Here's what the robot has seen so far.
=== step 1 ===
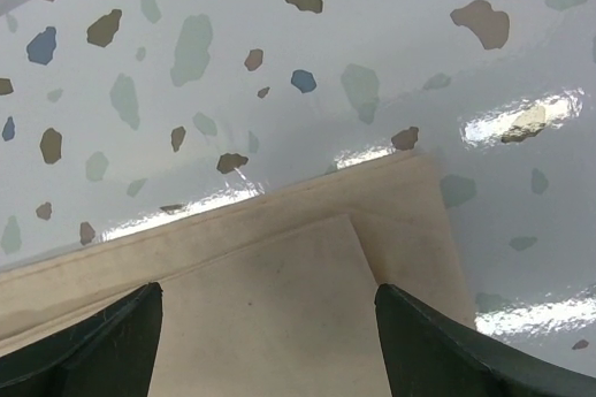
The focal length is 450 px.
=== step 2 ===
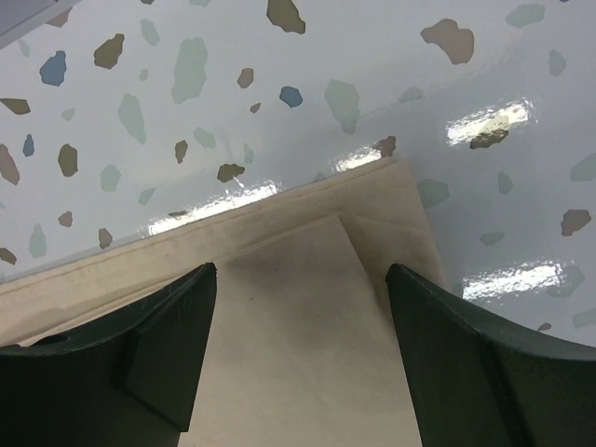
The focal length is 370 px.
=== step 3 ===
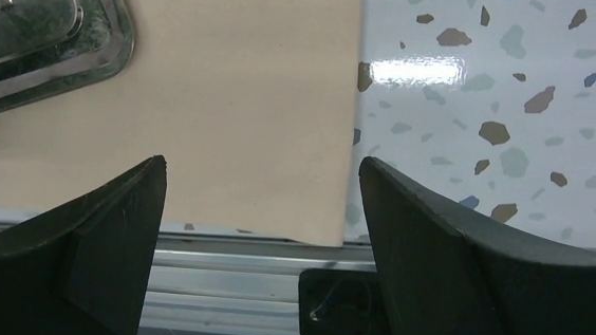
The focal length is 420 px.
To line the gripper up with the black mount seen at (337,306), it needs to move 6.0 cm to the right.
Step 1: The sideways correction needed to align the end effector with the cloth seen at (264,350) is 0.2 cm to the left.
